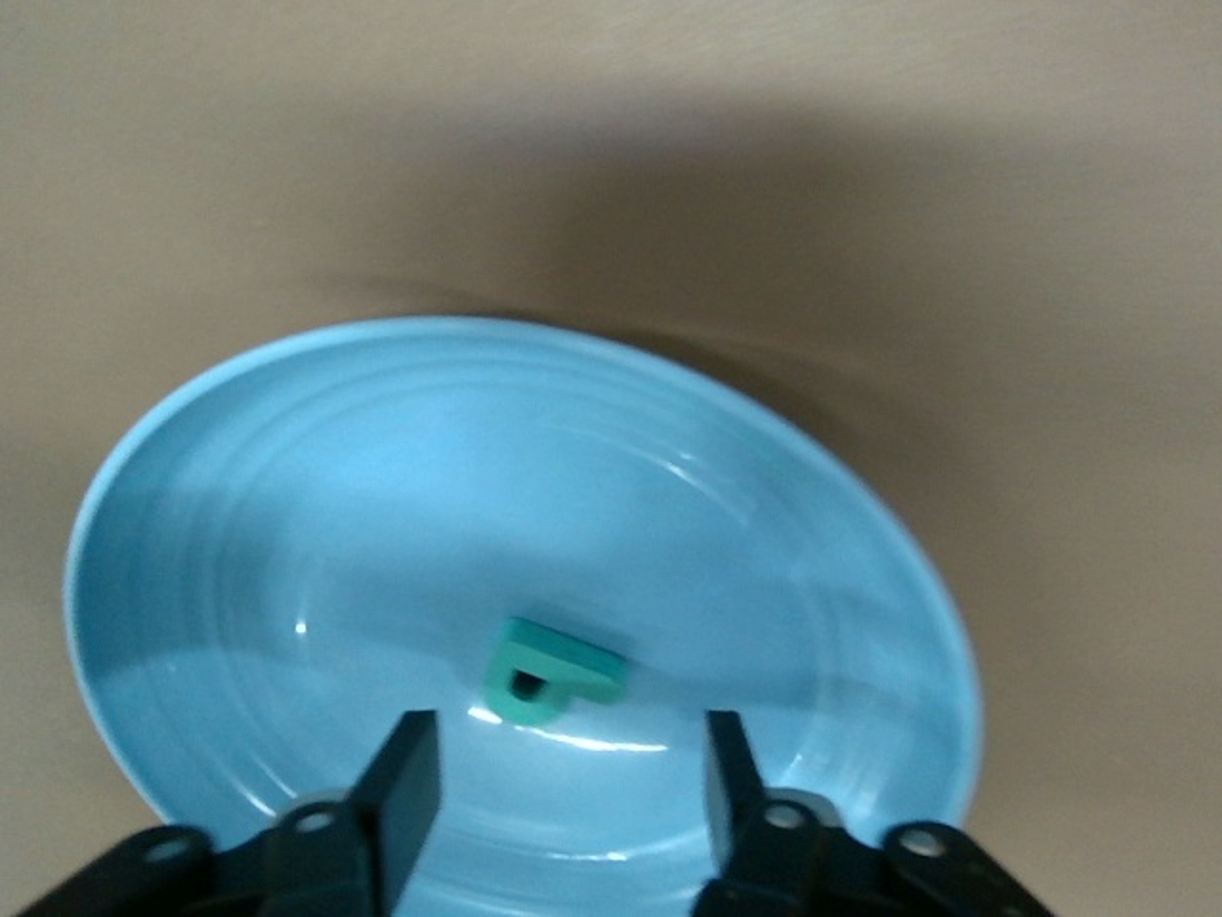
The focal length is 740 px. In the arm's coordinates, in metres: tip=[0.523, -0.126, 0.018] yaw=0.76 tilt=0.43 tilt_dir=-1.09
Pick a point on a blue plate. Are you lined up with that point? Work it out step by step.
Blue plate: at (312, 543)
Where the gripper would land: (580, 699)
Error right in the picture ≈ -0.063 m
Error up in the picture ≈ 0.037 m
Picture right, in the arm's axes = (cos(yaw), sin(yaw)) = (cos(0.76), sin(0.76)) = (0.725, 0.689)
Picture up, in the arm's axes = (-sin(yaw), cos(yaw)) = (-0.689, 0.725)
Move = error right × picture right + error up × picture up = -0.063 × (0.725, 0.689) + 0.037 × (-0.689, 0.725) = (-0.071, -0.017) m
New position = tip + move = (0.523, -0.126) + (-0.071, -0.017) = (0.452, -0.143) m
Distance to move = √((-0.071)² + (-0.017)²) = 0.073 m
Lined up (within 0.02 m)? 0.073 ≥ 0.02, so no
